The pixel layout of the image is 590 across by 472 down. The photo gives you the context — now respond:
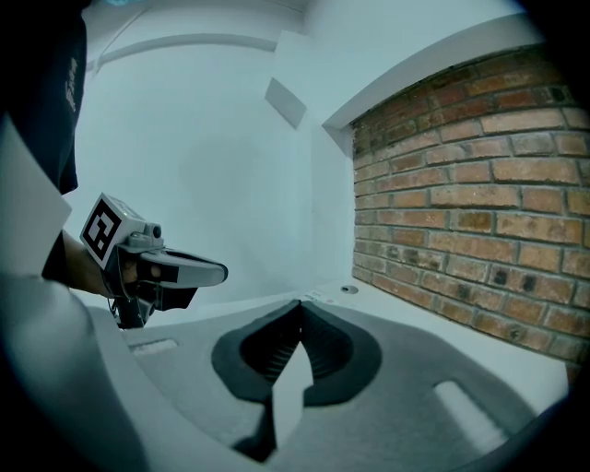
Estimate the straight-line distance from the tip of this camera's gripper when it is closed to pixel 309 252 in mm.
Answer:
436

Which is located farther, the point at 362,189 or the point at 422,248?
the point at 362,189

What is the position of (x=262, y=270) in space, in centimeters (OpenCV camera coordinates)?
(-15.6, 16.6, 60.7)

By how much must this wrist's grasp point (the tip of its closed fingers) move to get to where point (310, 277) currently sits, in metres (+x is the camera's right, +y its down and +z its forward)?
(0.061, 0.125, 0.438)

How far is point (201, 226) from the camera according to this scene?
19.99 inches

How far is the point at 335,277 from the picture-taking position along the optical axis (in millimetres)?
582

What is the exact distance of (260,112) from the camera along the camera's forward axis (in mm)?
535

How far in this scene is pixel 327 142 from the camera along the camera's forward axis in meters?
0.524

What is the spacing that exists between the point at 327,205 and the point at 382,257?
28.8 cm

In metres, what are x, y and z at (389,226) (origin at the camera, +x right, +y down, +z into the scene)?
(0.320, -0.026, 0.430)

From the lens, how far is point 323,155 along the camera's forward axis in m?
0.522

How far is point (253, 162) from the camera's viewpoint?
1.824 ft

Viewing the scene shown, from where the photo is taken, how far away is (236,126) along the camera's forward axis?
1.676ft

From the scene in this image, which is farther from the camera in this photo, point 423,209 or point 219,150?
point 219,150

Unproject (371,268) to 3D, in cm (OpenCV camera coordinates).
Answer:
(29.3, 13.8, 50.4)

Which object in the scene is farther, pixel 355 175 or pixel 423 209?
pixel 355 175

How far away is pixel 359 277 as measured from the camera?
0.562m

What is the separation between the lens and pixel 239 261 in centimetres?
57.1

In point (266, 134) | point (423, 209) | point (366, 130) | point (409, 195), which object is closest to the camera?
point (423, 209)

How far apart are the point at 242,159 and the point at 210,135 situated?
7.67 inches

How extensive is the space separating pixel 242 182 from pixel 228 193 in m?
0.078

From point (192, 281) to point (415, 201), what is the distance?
0.541m

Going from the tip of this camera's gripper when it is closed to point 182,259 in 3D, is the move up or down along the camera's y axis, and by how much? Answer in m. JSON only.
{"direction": "up", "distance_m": 0.022}

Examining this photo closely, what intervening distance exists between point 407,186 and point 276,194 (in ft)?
1.651

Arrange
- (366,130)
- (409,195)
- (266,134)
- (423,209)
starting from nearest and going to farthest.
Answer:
1. (423,209)
2. (409,195)
3. (366,130)
4. (266,134)

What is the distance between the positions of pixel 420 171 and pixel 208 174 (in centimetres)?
75.9

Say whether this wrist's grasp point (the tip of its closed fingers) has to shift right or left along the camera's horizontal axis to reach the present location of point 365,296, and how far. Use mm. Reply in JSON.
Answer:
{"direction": "right", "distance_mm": 246}
